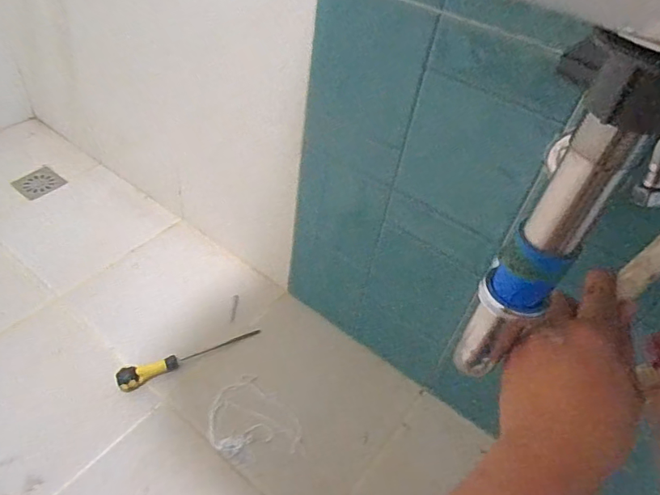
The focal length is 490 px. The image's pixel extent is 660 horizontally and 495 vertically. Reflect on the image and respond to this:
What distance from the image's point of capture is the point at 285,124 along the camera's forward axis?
106.8cm

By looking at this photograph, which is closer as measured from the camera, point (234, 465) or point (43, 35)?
point (234, 465)

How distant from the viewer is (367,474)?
2.431 feet

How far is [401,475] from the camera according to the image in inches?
29.36

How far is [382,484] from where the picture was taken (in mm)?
733

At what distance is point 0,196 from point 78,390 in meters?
0.559

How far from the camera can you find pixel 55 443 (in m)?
0.775

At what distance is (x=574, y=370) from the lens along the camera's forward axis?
32.3cm

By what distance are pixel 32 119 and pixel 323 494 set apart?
4.019 ft

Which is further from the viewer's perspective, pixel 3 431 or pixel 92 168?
pixel 92 168

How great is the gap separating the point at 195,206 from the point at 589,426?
909 mm

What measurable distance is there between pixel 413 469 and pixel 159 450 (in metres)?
0.383

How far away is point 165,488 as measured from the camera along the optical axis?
0.660m

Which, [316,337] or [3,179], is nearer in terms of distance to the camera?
[316,337]

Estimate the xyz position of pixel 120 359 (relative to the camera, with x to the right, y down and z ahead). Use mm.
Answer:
(-347, 185, 776)

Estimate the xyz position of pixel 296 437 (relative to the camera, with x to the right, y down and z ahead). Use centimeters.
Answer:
(-5.3, 29.5, 75.1)

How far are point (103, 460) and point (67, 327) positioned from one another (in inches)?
12.03

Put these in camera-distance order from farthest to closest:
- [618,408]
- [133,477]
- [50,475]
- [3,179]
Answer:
[3,179] → [50,475] → [133,477] → [618,408]

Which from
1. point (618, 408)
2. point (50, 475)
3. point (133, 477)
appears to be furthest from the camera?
point (50, 475)

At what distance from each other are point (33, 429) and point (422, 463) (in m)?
0.630

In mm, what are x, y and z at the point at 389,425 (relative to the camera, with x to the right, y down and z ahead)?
(95, 289, 798)

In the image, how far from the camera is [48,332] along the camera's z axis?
34.14 inches

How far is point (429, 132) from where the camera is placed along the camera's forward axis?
32.27 inches
